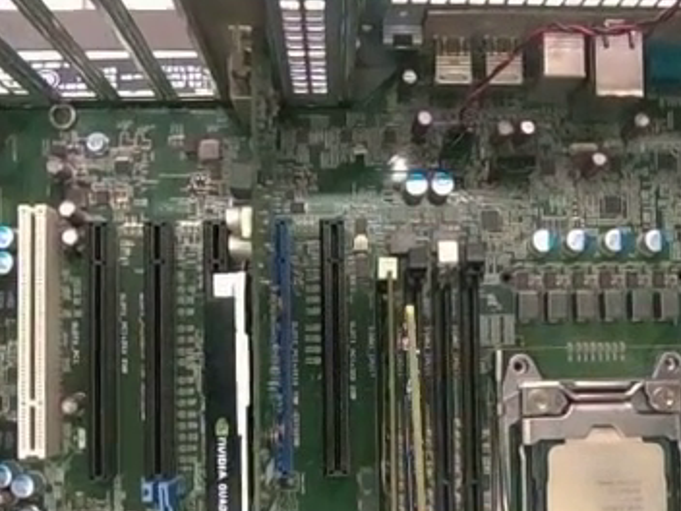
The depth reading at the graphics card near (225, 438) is 7.9 in.
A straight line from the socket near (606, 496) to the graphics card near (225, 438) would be 5.6 in long.
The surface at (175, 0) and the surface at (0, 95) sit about 4.0 in from each other.
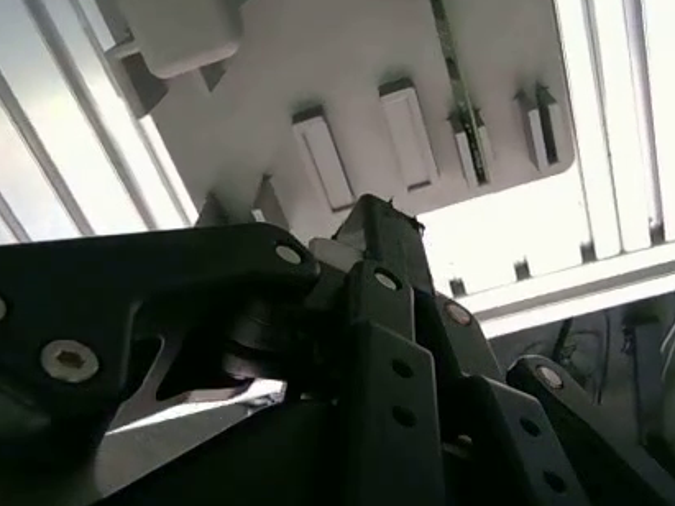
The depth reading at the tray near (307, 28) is 12.5 in.
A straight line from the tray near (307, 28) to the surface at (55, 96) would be 5.5 in long.
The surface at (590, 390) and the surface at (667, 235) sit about 47.7 in from each other.
